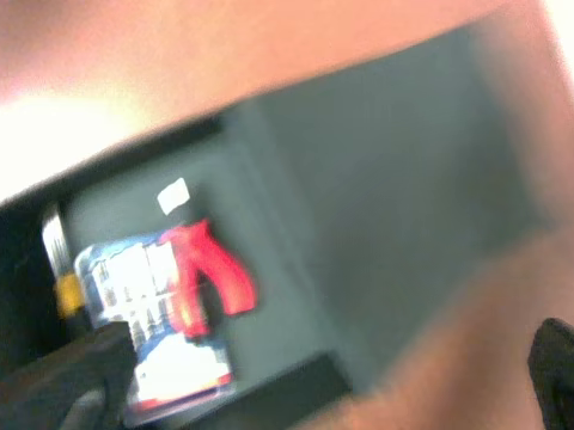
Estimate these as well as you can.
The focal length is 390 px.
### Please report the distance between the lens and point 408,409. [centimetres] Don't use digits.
Thirty-three centimetres

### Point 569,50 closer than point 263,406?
Nope

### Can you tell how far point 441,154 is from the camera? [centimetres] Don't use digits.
Thirty-one centimetres

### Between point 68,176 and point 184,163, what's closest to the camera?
Point 68,176

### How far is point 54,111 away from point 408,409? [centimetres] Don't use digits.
Thirty-six centimetres

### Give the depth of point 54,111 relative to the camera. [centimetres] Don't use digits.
Twenty-seven centimetres

